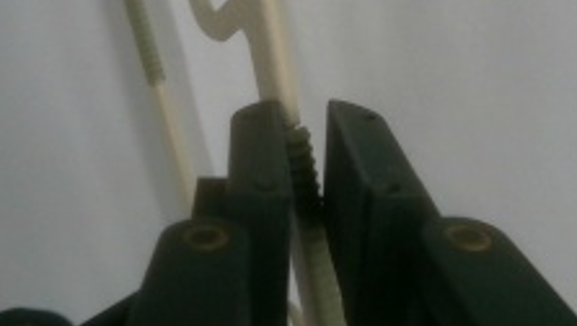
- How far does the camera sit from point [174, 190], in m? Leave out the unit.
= 0.184
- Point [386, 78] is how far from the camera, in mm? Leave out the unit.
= 199
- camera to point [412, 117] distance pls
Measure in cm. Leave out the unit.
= 20.1
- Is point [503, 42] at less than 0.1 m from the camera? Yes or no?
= no
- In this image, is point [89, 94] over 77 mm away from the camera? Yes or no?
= yes
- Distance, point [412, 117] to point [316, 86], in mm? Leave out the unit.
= 36
